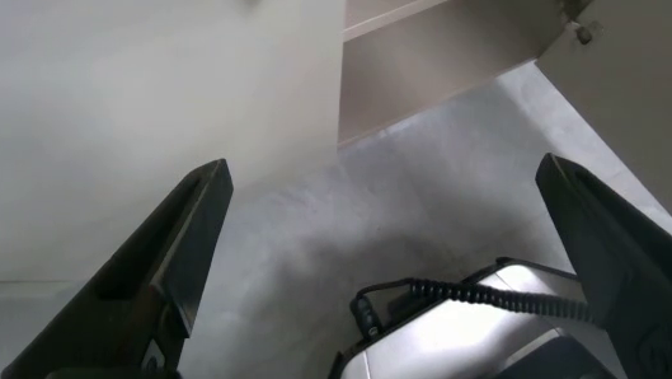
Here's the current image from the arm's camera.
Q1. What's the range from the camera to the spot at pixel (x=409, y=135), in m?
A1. about 0.754 meters

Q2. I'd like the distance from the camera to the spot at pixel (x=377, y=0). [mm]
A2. about 352 millimeters

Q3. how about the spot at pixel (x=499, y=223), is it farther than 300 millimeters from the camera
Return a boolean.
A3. true

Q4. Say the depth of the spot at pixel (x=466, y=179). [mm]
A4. about 742 millimeters

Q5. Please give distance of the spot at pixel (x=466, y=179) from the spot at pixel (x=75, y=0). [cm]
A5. about 66.4 centimeters

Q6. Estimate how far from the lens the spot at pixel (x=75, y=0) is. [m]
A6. about 0.181 meters

